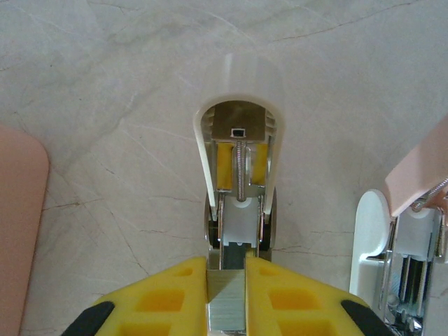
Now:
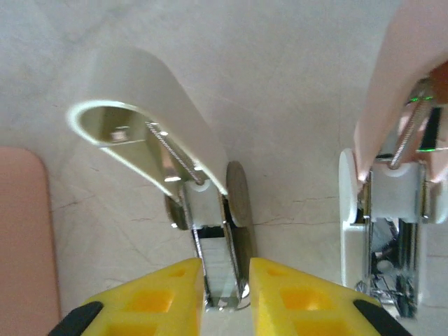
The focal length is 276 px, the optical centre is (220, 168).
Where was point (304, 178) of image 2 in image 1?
[325, 212]
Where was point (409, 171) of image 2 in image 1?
[428, 215]
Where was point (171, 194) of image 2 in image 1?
[214, 205]
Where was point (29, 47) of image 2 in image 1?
[66, 38]
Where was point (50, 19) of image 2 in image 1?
[98, 18]
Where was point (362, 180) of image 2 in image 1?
[395, 216]
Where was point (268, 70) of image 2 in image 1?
[306, 111]
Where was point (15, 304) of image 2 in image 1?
out of view
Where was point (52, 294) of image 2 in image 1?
[19, 306]
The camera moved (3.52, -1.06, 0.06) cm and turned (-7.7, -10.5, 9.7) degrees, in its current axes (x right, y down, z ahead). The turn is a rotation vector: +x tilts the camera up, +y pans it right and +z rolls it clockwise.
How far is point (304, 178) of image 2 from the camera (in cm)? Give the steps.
Match in image 1: (325, 212)
Lens distortion: small
Without the rotation = (325, 212) rotated by (7.7, 10.5, -9.7) degrees = (390, 153)
Disparity in x = 390 − 304 = 86 px
Pixels from centre = 390 − 220 = 170 px
Depth = (focal length × move right − pixels from centre × move ahead) / disparity = (276 × 3.52 − 170 × 0.06) / 86 = (971.52 − 10.2) / 86 = 961.32 / 86 = 11.2 cm
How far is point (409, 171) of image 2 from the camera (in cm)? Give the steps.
Match in image 1: (428, 215)
Lens distortion: small
Without the rotation = (428, 215) rotated by (7.7, 10.5, -9.7) degrees = (522, 136)
Disparity in x = 522 − 409 = 113 px
Pixels from centre = 522 − 220 = 302 px
Depth = (focal length × move right − pixels from centre × move ahead) / disparity = (276 × 3.52 − 302 × 0.06) / 113 = (971.52 − 18.12) / 113 = 953.4 / 113 = 8.4 cm
